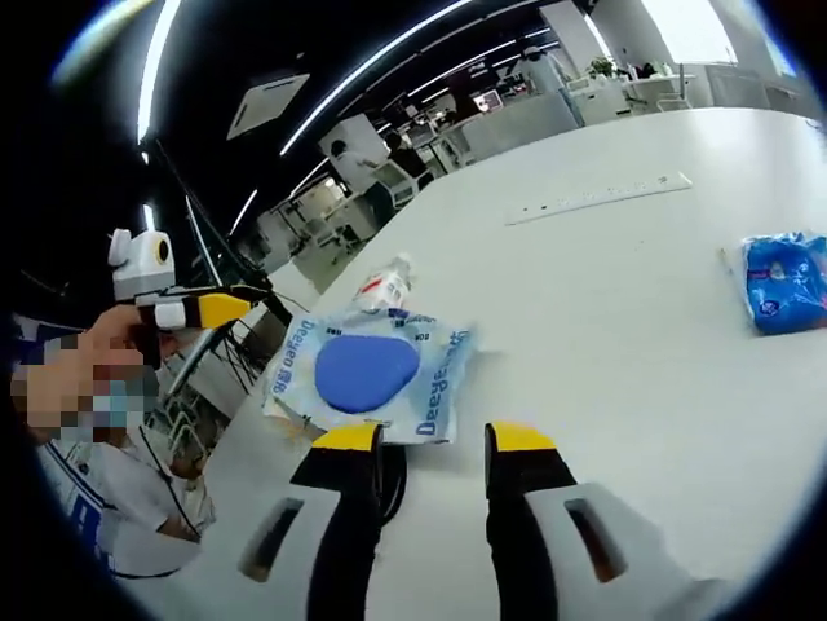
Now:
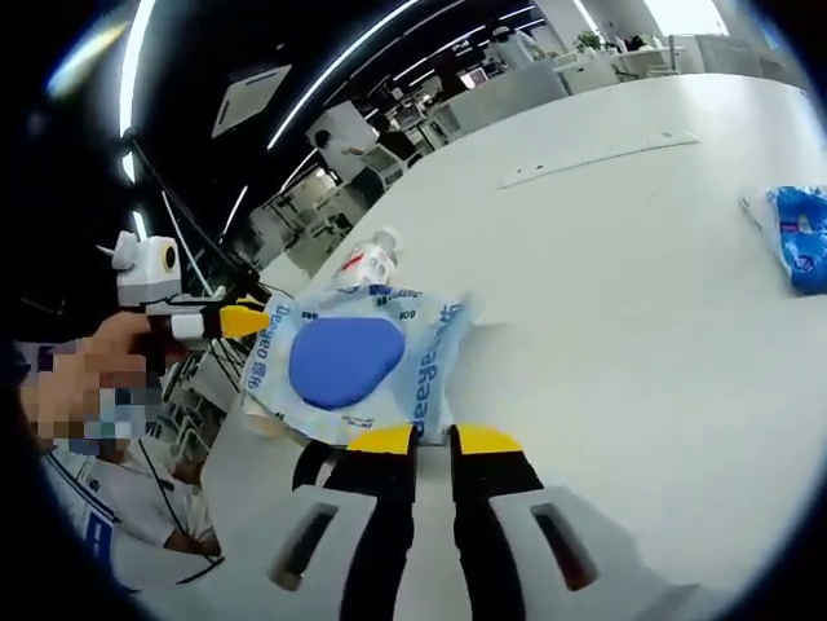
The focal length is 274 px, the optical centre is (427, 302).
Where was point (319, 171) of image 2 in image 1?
[329, 181]
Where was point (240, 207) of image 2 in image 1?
[249, 210]
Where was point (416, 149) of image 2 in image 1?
[427, 168]
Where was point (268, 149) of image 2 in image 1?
[280, 155]
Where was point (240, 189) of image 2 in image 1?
[250, 192]
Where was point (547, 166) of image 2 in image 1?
[550, 206]
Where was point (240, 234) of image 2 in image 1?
[246, 238]
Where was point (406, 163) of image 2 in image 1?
[416, 182]
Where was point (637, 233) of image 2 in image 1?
[621, 278]
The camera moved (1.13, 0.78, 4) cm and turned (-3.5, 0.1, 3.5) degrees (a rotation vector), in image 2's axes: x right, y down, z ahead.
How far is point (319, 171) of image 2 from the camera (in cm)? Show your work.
In image 1: (329, 181)
Lens distortion: too large to triangulate
Depth: about 474.3 cm
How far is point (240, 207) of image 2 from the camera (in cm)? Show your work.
In image 1: (249, 210)
Lens distortion: too large to triangulate
Depth: about 419.7 cm
